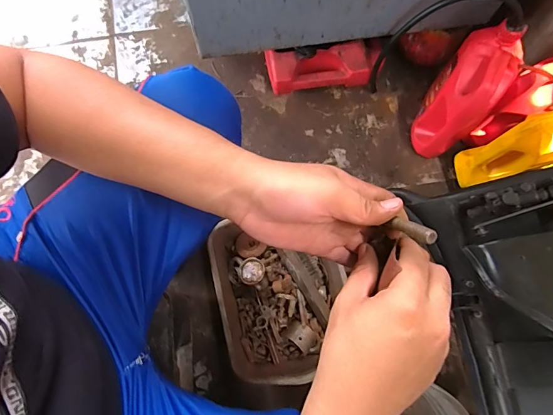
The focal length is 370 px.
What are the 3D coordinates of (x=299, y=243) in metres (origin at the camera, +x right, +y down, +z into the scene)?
(0.021, 0.033, 0.338)

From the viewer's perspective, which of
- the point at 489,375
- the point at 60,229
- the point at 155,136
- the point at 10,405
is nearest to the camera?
the point at 10,405

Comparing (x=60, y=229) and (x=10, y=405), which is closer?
(x=10, y=405)

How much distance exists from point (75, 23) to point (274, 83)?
57.8 centimetres

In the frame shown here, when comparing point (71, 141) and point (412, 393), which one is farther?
point (71, 141)

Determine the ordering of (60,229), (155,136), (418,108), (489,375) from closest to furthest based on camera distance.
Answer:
(155,136), (60,229), (489,375), (418,108)

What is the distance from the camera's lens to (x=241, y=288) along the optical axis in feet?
2.664

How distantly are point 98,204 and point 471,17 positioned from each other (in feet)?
2.737

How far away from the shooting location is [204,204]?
330 mm

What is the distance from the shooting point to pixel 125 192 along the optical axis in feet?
1.285

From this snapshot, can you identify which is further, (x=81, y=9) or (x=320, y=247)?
(x=81, y=9)

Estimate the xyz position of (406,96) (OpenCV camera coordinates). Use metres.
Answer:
(0.339, -0.289, 0.975)

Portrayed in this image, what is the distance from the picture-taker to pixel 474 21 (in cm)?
81.6

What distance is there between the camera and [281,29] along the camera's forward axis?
29.23 inches

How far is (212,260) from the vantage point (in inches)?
29.07

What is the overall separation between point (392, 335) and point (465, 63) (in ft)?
2.196

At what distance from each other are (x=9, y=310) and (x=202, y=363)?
2.005 feet

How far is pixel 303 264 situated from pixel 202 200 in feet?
1.571

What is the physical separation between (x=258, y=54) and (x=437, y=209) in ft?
2.165

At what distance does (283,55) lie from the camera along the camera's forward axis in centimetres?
87.0

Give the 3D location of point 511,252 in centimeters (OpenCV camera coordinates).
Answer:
(27.3, 5.3, 43.5)

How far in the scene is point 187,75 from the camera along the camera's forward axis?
428mm

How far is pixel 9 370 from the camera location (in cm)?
25.2
